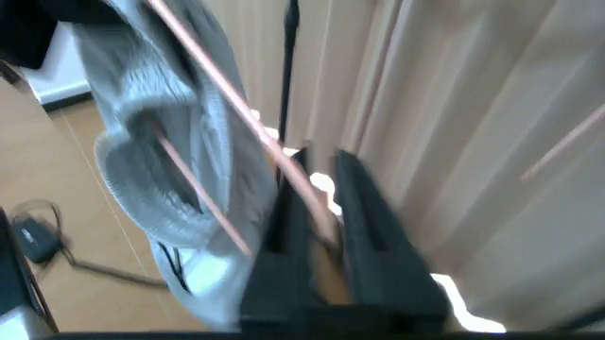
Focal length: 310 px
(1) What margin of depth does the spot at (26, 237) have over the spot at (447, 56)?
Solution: Something like 14.2 inches.
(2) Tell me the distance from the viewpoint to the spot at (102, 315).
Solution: Somewhere near 37.8 inches.
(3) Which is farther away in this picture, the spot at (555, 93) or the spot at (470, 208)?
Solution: Looks like the spot at (470, 208).
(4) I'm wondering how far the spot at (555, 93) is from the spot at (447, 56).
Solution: I get 8.8 inches.
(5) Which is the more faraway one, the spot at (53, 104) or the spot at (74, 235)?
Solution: I think the spot at (53, 104).
